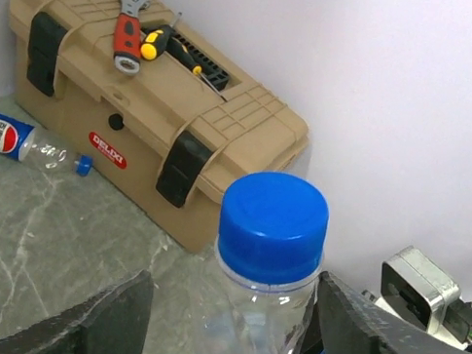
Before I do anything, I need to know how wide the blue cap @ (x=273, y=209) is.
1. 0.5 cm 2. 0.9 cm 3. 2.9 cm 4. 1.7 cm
3. 2.9 cm

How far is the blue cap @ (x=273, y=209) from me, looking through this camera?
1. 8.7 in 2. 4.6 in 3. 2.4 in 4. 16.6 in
2. 4.6 in

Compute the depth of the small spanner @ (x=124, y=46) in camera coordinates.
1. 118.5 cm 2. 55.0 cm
2. 55.0 cm

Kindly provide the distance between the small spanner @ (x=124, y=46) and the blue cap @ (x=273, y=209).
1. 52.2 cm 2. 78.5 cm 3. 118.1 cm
1. 52.2 cm

